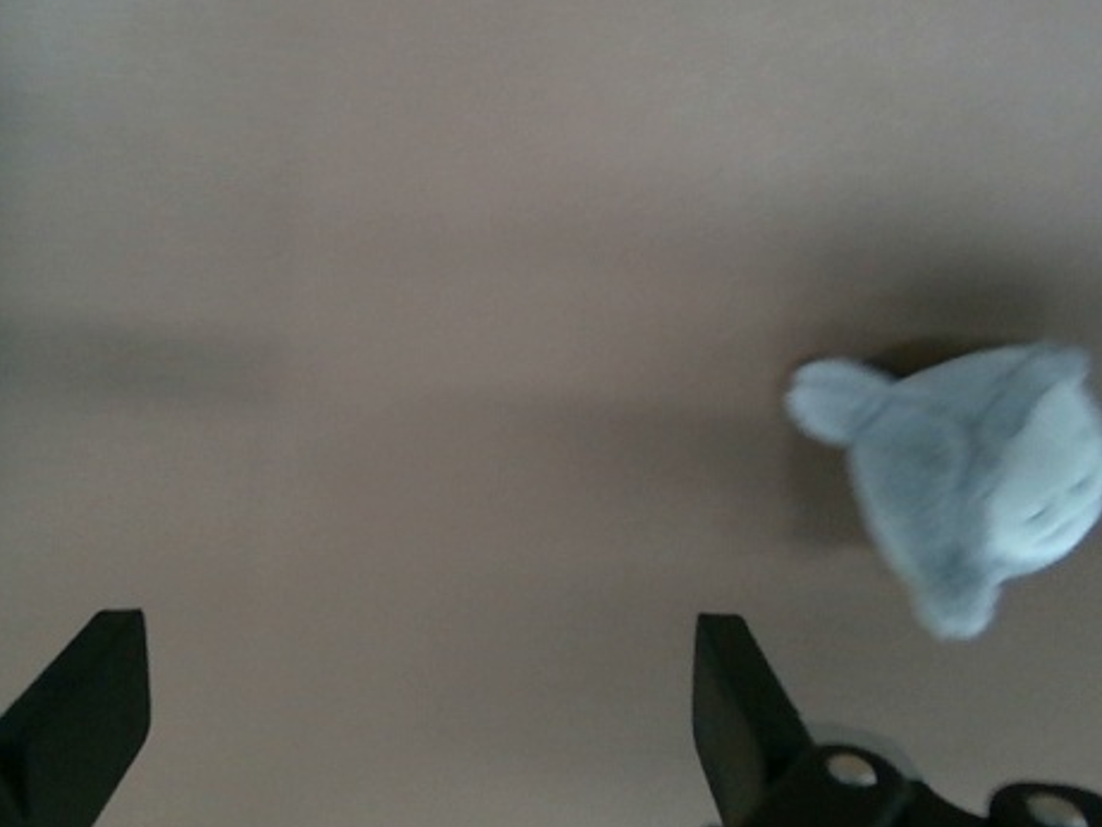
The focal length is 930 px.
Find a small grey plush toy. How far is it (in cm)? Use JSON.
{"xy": [983, 450], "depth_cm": 31.1}
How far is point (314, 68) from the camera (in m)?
0.326
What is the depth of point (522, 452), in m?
0.364
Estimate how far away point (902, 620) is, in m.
0.394
